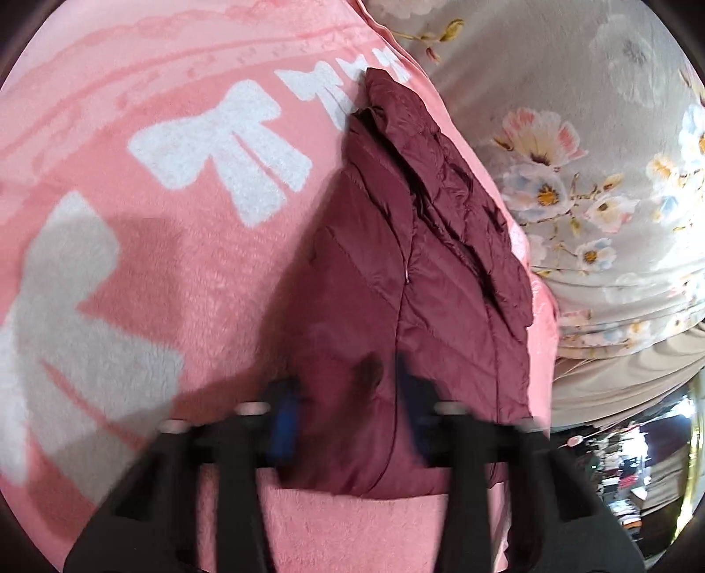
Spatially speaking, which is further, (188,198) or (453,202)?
(453,202)

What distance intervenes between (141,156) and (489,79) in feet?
1.996

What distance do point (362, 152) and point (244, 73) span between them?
11.8 centimetres

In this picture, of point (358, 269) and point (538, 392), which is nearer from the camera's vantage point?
point (358, 269)

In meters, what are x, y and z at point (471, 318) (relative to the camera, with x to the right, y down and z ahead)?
(0.116, 0.032, 0.244)

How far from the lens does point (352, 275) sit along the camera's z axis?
0.144 meters

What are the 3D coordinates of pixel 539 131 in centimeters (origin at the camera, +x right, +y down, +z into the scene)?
(41.5, -34.2, 42.0)

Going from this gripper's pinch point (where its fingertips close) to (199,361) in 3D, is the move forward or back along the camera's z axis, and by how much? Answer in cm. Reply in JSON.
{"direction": "back", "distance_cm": 4.1}

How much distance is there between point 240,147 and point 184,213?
0.057 metres

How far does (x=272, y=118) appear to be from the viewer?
0.155 m

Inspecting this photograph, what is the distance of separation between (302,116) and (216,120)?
81 mm

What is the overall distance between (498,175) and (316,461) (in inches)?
28.62

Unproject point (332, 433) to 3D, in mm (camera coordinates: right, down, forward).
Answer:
(-8, 59, 97)

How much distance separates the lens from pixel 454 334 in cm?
20.6

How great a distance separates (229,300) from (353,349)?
2.39 inches

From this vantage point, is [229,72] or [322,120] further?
[322,120]

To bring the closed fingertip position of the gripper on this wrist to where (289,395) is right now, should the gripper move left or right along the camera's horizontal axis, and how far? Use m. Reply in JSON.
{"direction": "left", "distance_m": 0.022}

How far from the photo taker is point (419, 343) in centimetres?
16.9

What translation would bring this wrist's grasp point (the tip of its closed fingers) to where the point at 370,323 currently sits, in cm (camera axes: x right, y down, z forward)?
(1.0, -1.5, 1.0)

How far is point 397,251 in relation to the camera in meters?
0.183

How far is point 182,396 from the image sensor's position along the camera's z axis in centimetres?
8.0

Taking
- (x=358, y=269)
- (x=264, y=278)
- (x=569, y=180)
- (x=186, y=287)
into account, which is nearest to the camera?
(x=186, y=287)

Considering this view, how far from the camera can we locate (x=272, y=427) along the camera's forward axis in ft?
0.239

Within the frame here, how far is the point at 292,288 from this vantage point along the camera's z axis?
0.134m

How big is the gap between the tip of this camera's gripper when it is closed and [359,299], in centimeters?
3.0

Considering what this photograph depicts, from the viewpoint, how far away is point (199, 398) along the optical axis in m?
0.085

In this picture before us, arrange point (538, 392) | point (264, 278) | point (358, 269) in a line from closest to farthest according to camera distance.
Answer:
point (264, 278) → point (358, 269) → point (538, 392)
